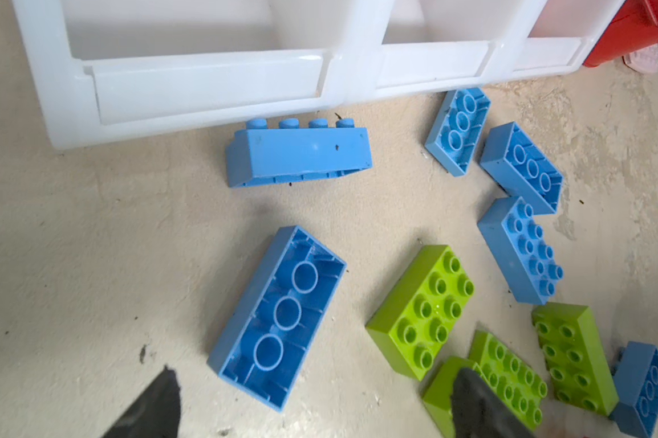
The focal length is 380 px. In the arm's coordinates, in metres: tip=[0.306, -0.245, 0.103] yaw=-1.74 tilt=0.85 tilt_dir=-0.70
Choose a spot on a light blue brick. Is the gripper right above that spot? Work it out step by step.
Light blue brick: at (279, 318)
Where the gripper would land: (223, 341)
Gap right in the picture ≈ 0.024 m
Gap up in the picture ≈ 0.007 m
Picture right, in the arm's axes = (cos(yaw), sin(yaw)) = (cos(-1.74), sin(-1.74)) = (-0.168, -0.986)
Picture up, in the arm's axes = (-sin(yaw), cos(yaw)) = (0.986, -0.168)
Move = gap right × picture right + gap up × picture up = 0.024 × (-0.168, -0.986) + 0.007 × (0.986, -0.168) = (0.003, -0.025) m
New position = tip + move = (0.306, -0.245) + (0.003, -0.025) = (0.309, -0.270) m
Length of the move = √(0.003² + (-0.025)²) = 0.025 m
Lined up (within 0.02 m)? 0.025 ≥ 0.02, so no
